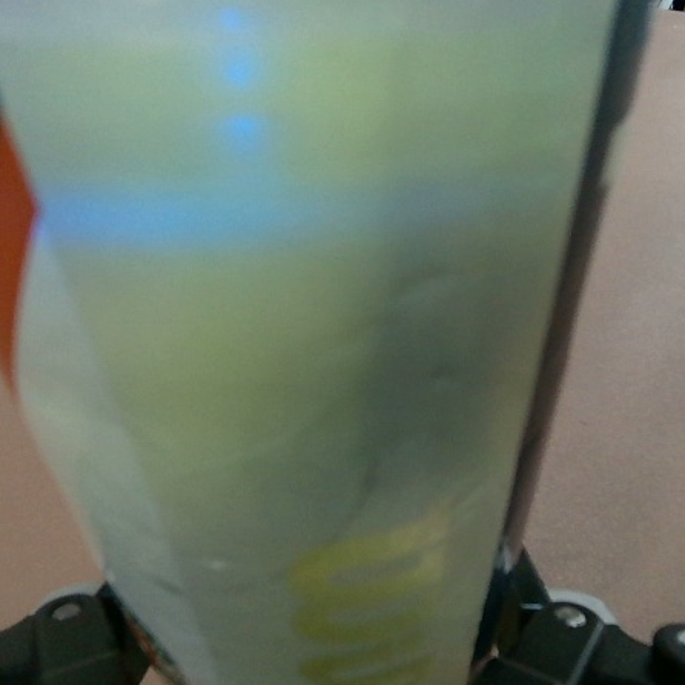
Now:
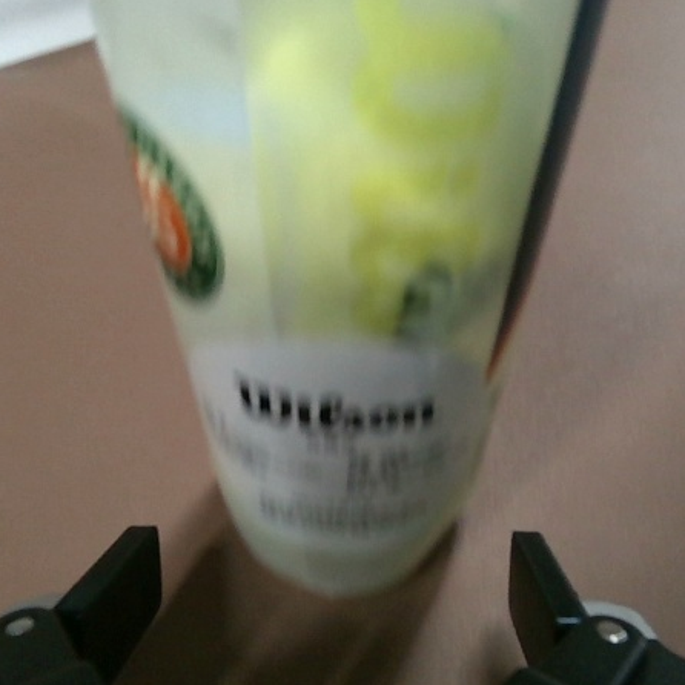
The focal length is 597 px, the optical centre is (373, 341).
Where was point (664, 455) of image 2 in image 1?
hidden
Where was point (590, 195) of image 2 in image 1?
[581, 352]
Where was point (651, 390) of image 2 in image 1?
[648, 588]
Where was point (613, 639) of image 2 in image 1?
on the gripper
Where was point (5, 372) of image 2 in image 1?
[0, 586]
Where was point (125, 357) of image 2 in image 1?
hidden
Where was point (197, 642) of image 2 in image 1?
out of view
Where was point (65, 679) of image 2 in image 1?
on the gripper
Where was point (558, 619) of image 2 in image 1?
on the gripper
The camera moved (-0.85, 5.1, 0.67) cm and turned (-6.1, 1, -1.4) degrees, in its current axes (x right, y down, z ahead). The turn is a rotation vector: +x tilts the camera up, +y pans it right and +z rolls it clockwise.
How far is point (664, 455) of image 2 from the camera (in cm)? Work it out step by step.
Same point in image 1: hidden, so can't triangulate
Estimated depth ≈ 19.9 cm
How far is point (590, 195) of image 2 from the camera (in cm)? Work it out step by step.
Same point in image 1: (581, 352)
Lens distortion: small
Without the rotation = (581, 352) rotated by (6.1, -1, 1.4) degrees = (570, 293)
Shift in y = 293 − 195 = 98 px
Pixels from centre = 293 − 341 = -48 px
Depth = (focal length × move down − pixels from centre × move ahead) ÷ shift = (597 × 5.1 − (-48) × 0.67) ÷ 98 = (3044.7 − (-32.16)) ÷ 98 = 3076.86 ÷ 98 = 31.4 cm
